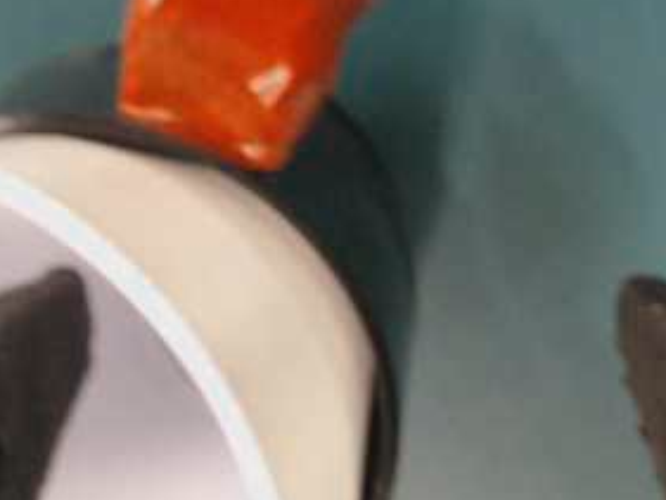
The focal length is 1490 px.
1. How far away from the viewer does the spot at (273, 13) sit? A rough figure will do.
15 centimeters.
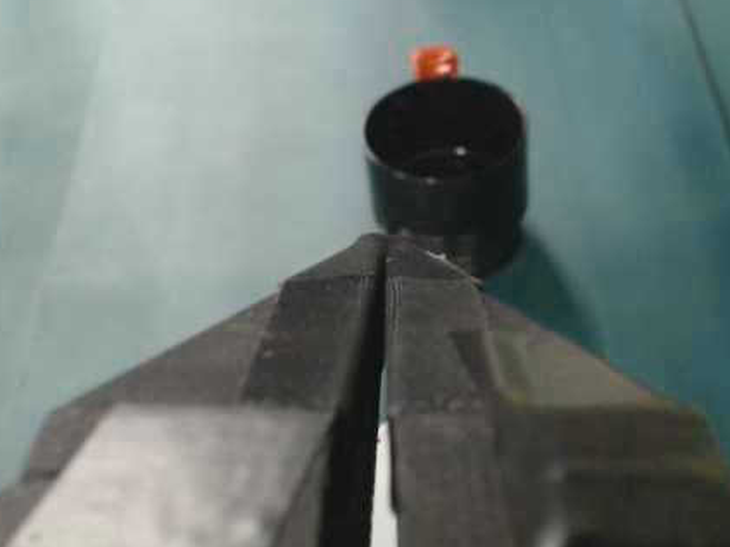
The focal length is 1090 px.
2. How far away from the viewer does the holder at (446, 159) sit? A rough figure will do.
53 centimeters.
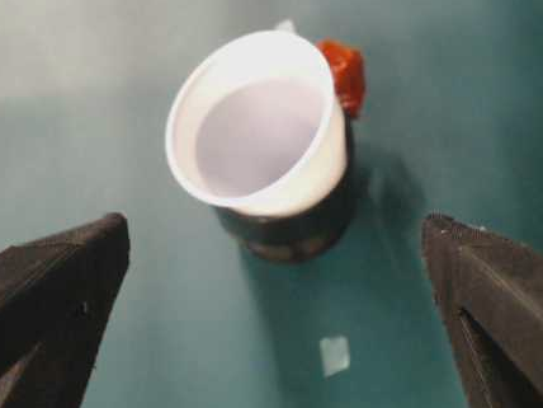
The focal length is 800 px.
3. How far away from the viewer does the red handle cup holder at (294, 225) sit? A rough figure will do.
36 centimeters.
